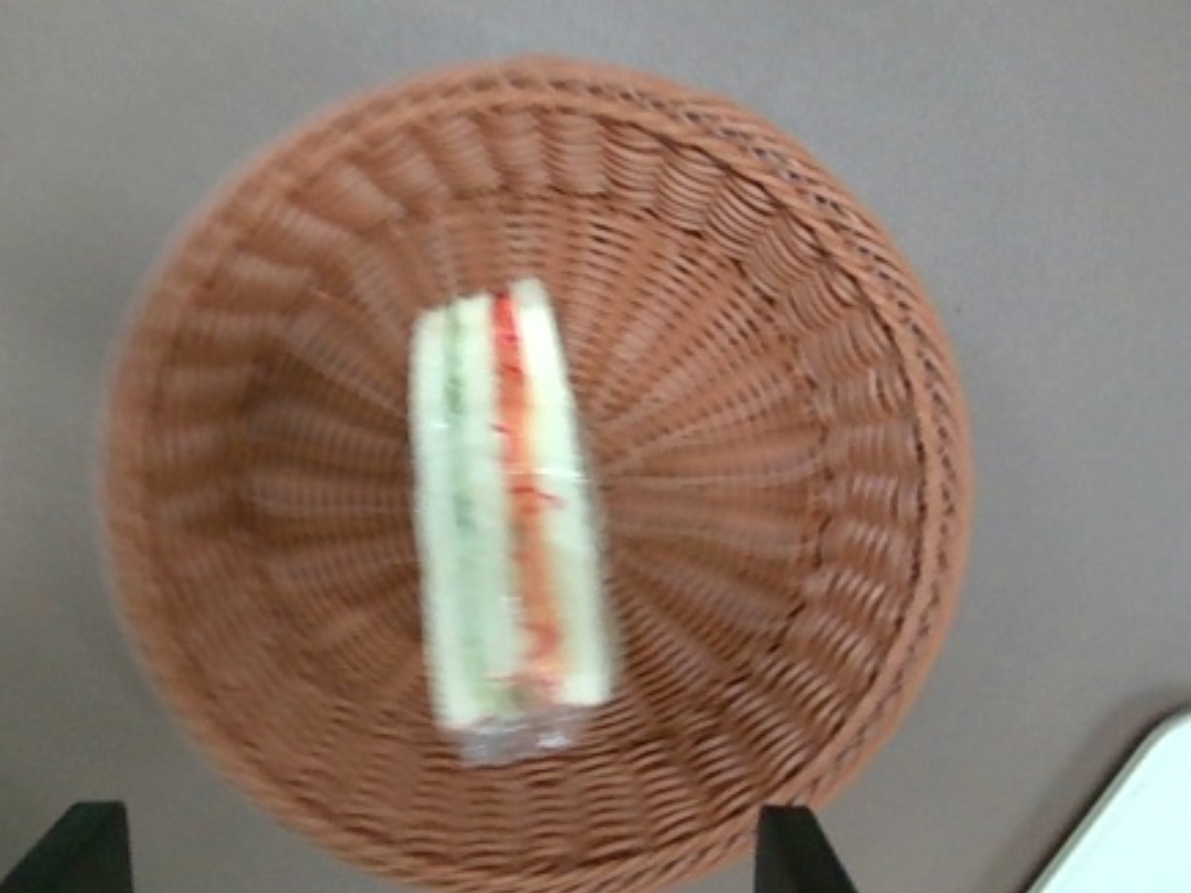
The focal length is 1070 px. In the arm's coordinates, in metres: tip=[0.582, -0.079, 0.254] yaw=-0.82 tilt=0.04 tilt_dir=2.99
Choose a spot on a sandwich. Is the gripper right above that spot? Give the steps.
Sandwich: pixel (510, 513)
Spot straight below the gripper: (500, 567)
Error right in the image ≈ 0.003 m
Error up in the image ≈ 0.014 m
Image right, in the arm's axes = (cos(yaw), sin(yaw)) = (cos(-0.82), sin(-0.82)) = (0.682, -0.731)
Image up, in the arm's axes = (-sin(yaw), cos(yaw)) = (0.731, 0.682)
Move = error right × image right + error up × image up = 0.003 × (0.682, -0.731) + 0.014 × (0.731, 0.682) = (0.012, 0.007) m
New position = tip + move = (0.582, -0.079) + (0.012, 0.007) = (0.594, -0.072) m
Length of the move = √(0.012² + 0.007²) = 0.014 m
Lined up (within 0.02 m)? 0.014 < 0.02, so yes
